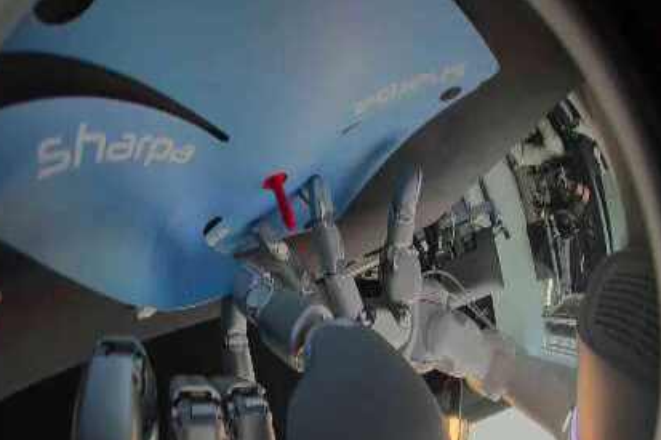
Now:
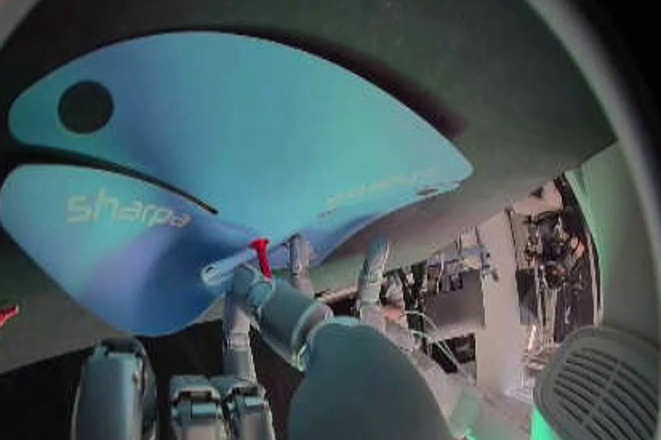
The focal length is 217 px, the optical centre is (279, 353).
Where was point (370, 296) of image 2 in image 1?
[403, 239]
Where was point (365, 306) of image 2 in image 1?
[399, 253]
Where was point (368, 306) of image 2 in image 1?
[402, 252]
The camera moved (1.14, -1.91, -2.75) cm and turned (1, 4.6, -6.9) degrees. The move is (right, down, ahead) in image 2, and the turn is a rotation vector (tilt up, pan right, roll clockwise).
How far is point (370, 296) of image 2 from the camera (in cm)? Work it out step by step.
In image 1: (403, 239)
Lens distortion: too large to triangulate
Estimated depth ≈ 20.8 cm
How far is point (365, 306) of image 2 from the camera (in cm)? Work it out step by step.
In image 1: (399, 253)
Lens distortion: too large to triangulate
Estimated depth ≈ 21.4 cm
